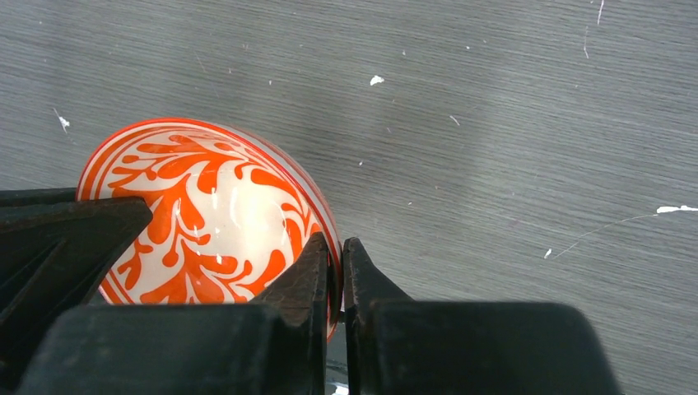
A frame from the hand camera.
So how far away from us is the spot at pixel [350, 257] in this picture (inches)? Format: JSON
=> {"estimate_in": 4.4}
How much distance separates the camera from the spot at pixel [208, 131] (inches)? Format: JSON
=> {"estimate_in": 5.3}
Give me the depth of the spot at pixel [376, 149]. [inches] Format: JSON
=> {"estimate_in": 10.8}
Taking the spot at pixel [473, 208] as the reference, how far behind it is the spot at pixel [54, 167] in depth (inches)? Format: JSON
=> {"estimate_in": 2.1}
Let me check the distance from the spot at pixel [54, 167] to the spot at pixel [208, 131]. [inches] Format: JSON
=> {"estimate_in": 11.4}
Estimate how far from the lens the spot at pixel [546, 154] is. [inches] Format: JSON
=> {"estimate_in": 10.1}
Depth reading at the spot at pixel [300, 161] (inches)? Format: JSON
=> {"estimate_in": 11.3}
